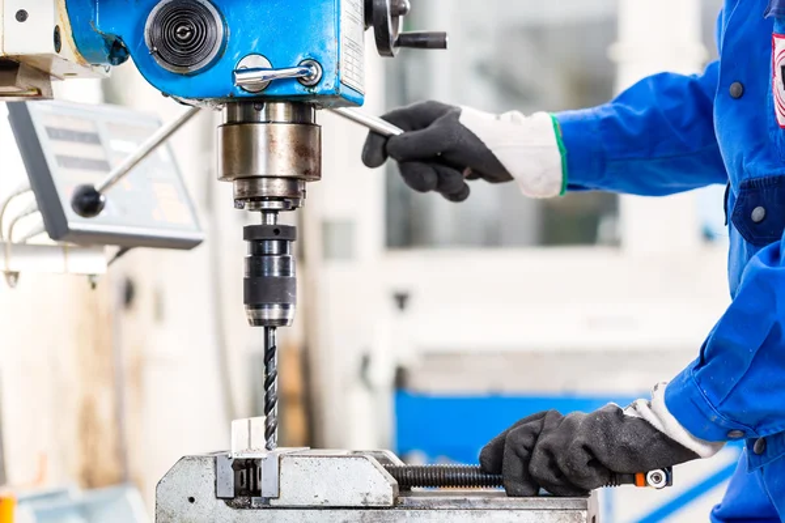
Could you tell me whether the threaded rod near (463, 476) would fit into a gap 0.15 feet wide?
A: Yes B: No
A
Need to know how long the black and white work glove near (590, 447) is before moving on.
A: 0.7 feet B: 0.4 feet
A
